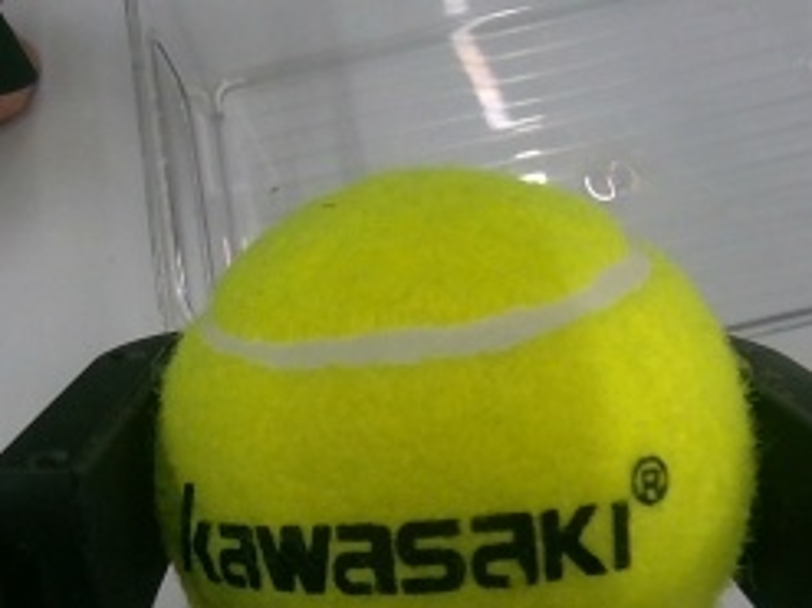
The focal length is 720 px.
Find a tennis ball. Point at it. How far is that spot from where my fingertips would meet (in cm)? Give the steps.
Where the fingertips would meet: pixel (436, 435), depth ≈ 11.2 cm
Tennis ball: pixel (455, 465), depth ≈ 6.4 cm
Forward = object depth - fingertip depth = 6.4 - 11.2 = -4.8 cm
Right of the fingertips ≈ -0.2 cm
Down from the fingertips ≈ 0.0 cm
Total distance = √(forward² + right² + down²) = √((-4.8)² + (-0.2)² + 0.0²) = 4.8 cm
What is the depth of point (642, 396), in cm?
6.7
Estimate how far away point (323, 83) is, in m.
0.26
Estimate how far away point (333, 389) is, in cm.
6.7
